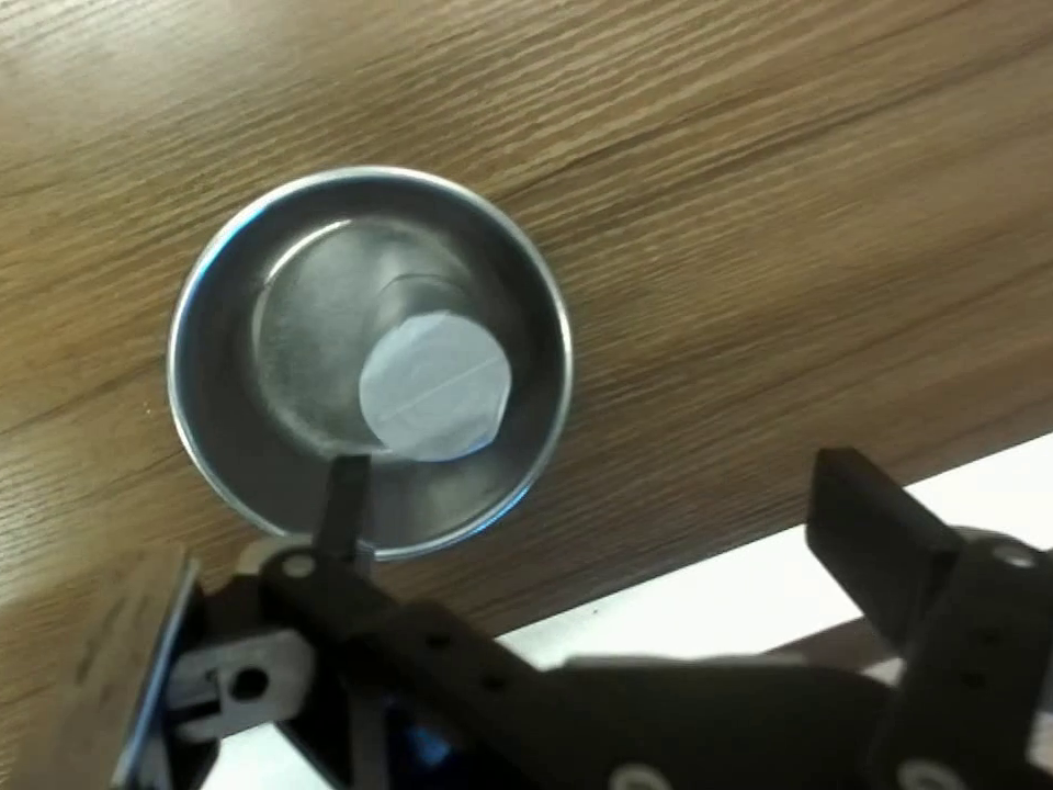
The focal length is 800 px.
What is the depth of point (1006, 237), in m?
0.28
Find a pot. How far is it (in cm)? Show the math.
Location: (217, 367)
Edge pixels: (175, 311), (569, 406)
Size in pixels = √((569 - 175)² + (406 - 311)²) = 405 px
True size ≈ 13.1 cm
Depth = focal length · true size / size in pixels = 800 · 13.1 / 405 = 25.9 cm
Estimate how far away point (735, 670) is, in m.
0.10
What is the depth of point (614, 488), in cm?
30.2
